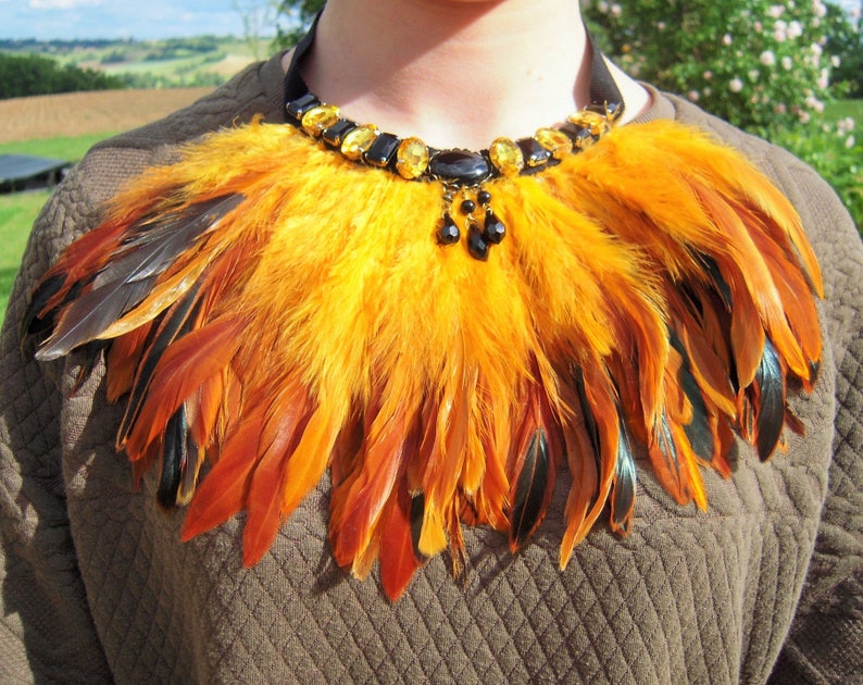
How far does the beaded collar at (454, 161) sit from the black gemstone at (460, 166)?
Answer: 0.4 cm
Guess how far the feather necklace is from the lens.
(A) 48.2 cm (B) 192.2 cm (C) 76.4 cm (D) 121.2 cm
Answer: (A) 48.2 cm
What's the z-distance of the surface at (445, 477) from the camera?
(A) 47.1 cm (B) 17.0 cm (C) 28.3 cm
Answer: (A) 47.1 cm
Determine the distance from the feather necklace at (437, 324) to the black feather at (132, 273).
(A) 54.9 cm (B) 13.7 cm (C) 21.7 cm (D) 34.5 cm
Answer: (B) 13.7 cm
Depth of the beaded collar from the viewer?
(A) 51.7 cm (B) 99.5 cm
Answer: (A) 51.7 cm
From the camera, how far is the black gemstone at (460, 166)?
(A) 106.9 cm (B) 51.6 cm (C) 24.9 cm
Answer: (B) 51.6 cm
